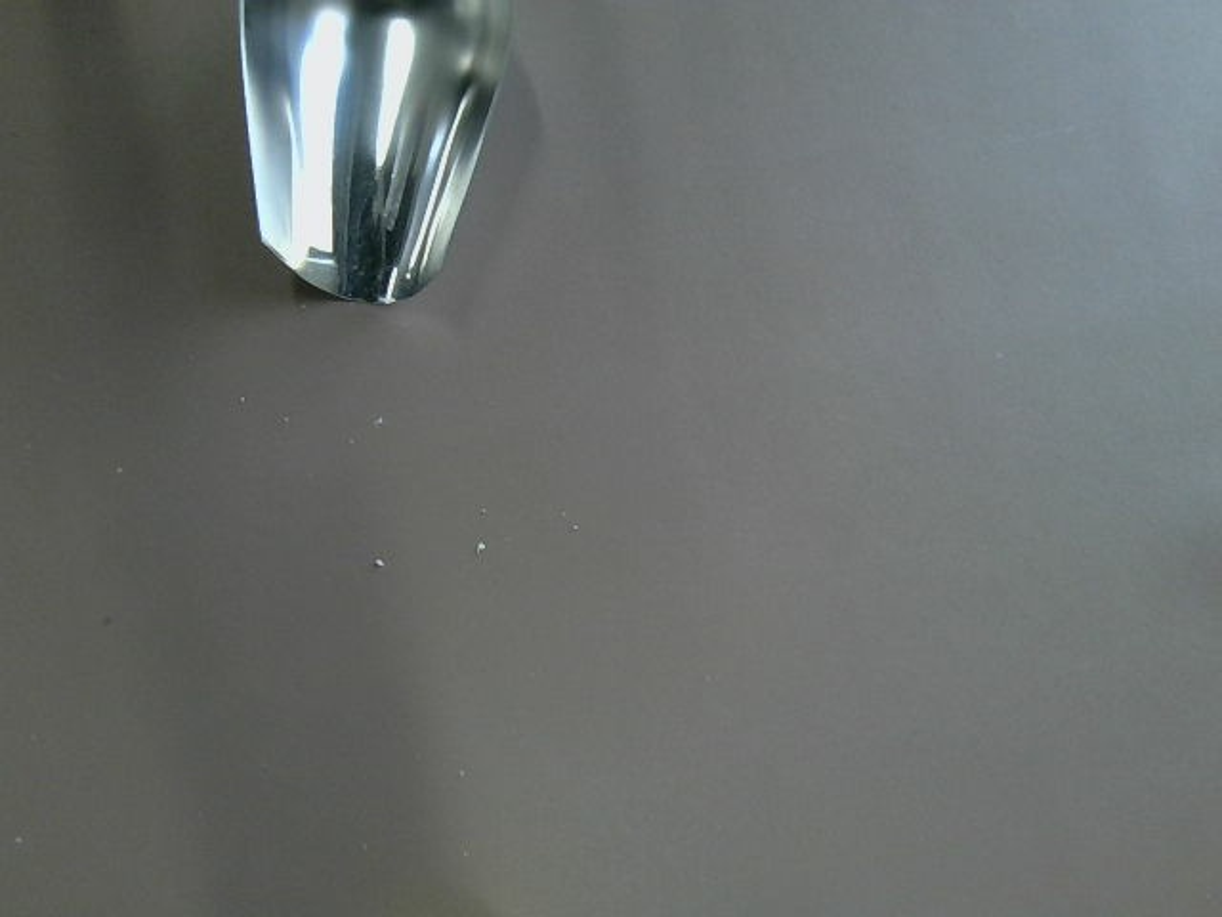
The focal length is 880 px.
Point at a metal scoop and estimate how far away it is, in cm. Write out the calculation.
Pixel: (388, 62)
Edge pixels: (251, 150), (478, 150)
Apparent size = 478 - 251 = 227 px
Physical size: about 8.4 cm
Depth = focal length * physical size / apparent size = 880 * 8.4 / 227 = 32.6 cm
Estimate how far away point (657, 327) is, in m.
0.355
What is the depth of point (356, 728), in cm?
34.4
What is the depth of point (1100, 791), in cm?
35.5
